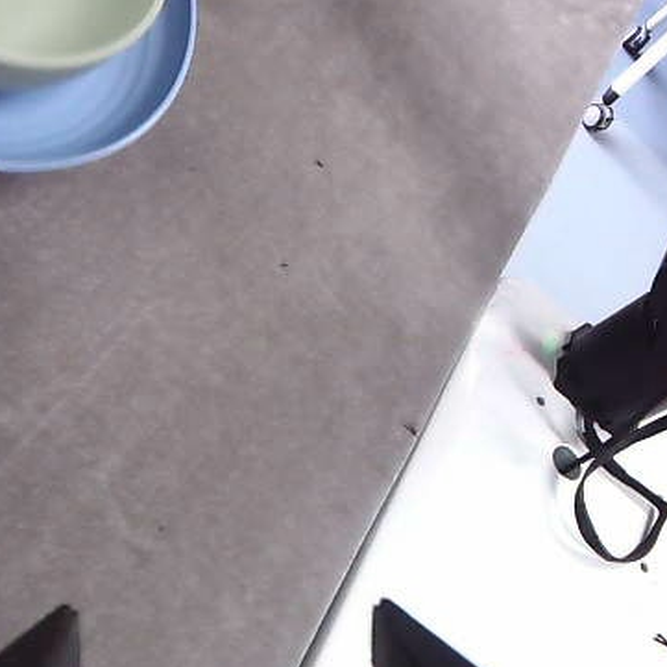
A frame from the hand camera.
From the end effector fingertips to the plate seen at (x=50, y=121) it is 33.4 centimeters.
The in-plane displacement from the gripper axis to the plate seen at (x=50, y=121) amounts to 8.4 centimeters to the left and 6.7 centimeters up.
